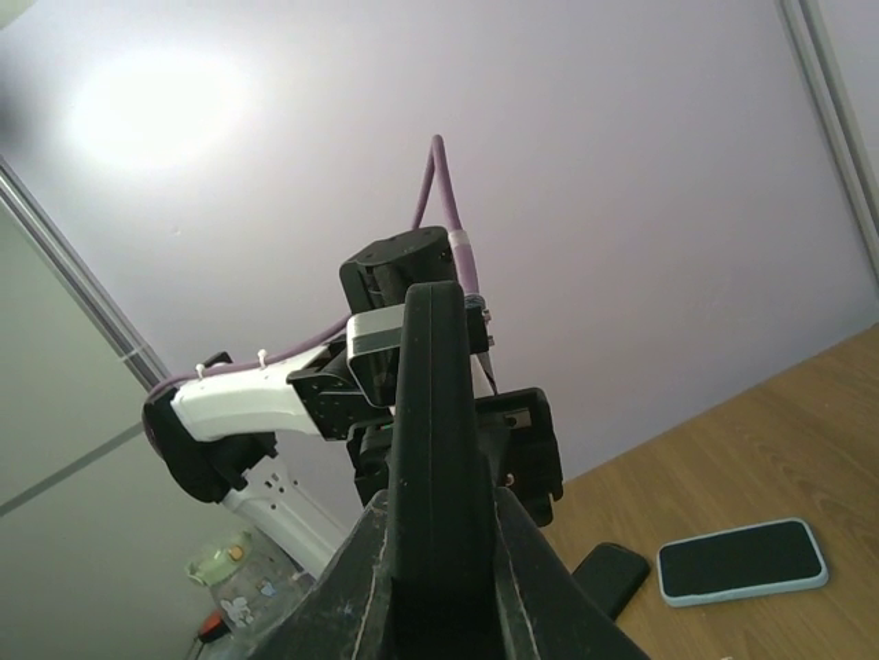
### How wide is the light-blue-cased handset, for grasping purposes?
7.6 cm

